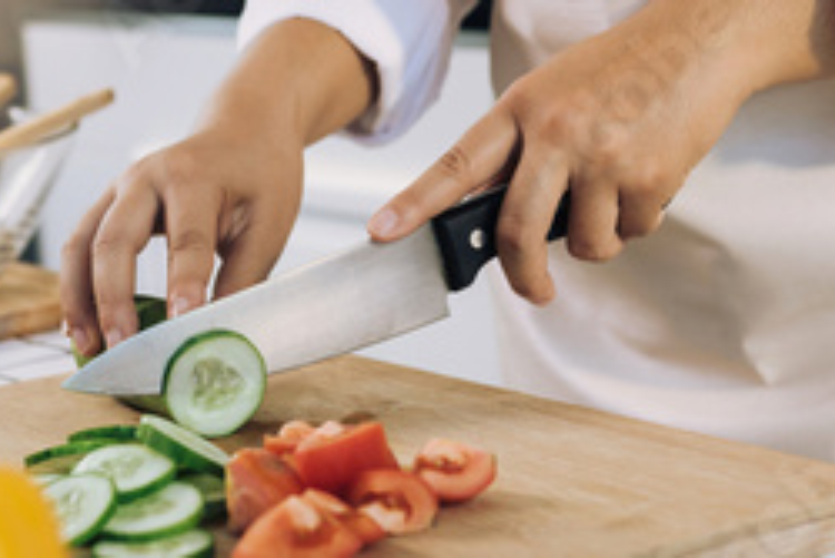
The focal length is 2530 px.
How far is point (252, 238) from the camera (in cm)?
127.6
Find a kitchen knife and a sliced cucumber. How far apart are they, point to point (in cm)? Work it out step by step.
Kitchen knife: at (325, 302), depth ≈ 118.3 cm
Sliced cucumber: at (215, 382), depth ≈ 116.6 cm
Difference across the image ≈ 6.3 cm
Depth difference = 118.3 − 116.6 = 1.7 cm
Total distance = √(difference across the image² + depth difference²) = √(6.3² + 1.7²) = 6.5 cm
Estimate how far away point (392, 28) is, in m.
1.342
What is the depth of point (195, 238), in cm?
122.9
